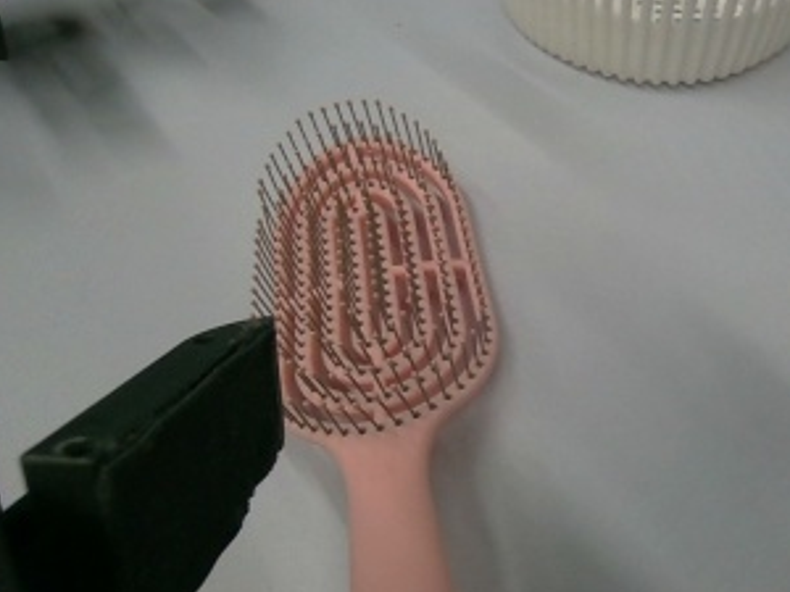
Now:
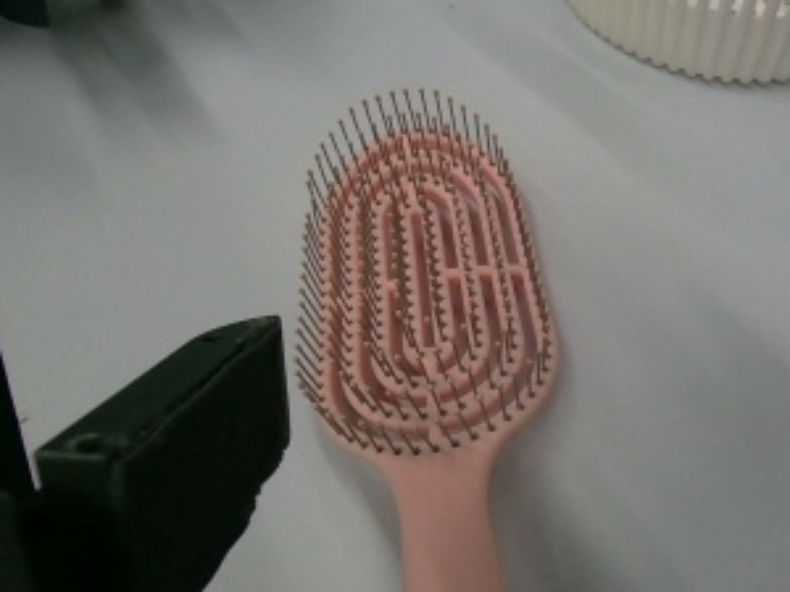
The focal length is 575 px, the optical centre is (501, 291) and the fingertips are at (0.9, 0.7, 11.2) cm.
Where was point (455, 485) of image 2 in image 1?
[398, 460]
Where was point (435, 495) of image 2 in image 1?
[380, 470]
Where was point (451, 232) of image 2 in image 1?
[396, 232]
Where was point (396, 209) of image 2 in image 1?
[344, 213]
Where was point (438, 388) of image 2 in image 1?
[383, 374]
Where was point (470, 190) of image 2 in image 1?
[414, 193]
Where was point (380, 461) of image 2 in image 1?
[329, 442]
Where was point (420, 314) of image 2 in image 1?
[367, 308]
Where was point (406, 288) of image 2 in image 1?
[354, 285]
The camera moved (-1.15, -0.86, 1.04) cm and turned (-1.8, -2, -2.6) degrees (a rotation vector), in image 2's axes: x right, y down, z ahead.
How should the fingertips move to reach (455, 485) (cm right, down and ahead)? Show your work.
Match in image 1: (398, 460)
Lens distortion: small
Corrected for the turn = (398, 460) rotated by (1.8, 2, 2.6) degrees = (412, 435)
Shift in y = 435 - 485 = -50 px
Pixels from centre = 435 - 291 = 144 px
Depth = (focal length · move down - pixels from centre · move ahead) / shift = (575 · (-0.86) - 144 · 1.04) / (-50) = (-494.5 - 149.76) / (-50) = -644.26 / (-50) = 12.9 cm
Right of the camera = (x - centre x) · depth / focal length = (455 - 501) · 12.9 / 575 = -1.0 cm
Down from the camera = (y - centre y) · depth / focal length = (485 - 291) · 12.9 / 575 = 4.4 cm
From the fingertips = (right, down, depth) - fingertips = (-1.0, 4.4, 12.9) - (0.9, 0.7, 11.2) = (-1.9, 3.7, 1.7) cm
Between the fingers? no
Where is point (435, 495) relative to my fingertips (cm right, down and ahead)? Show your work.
Match in image 1: (380, 470)
Lens distortion: small
Corrected for the turn = (380, 470) rotated by (1.8, 2, 2.6) degrees = (394, 444)
Shift in y = 444 - 495 = -51 px
Pixels from centre = 444 - 291 = 153 px
Depth = (focal length · move down - pixels from centre · move ahead) / shift = (575 · (-0.86) - 153 · 1.04) / (-51) = (-494.5 - 159.12) / (-51) = -653.62 / (-51) = 12.8 cm
Right of the camera = (x - centre x) · depth / focal length = (435 - 501) · 12.8 / 575 = -1.5 cm
Down from the camera = (y - centre y) · depth / focal length = (495 - 291) · 12.8 / 575 = 4.5 cm
From the fingertips = (right, down, depth) - fingertips = (-1.5, 4.5, 12.8) - (0.9, 0.7, 11.2) = (-2.4, 3.8, 1.6) cm
Between the fingers? no
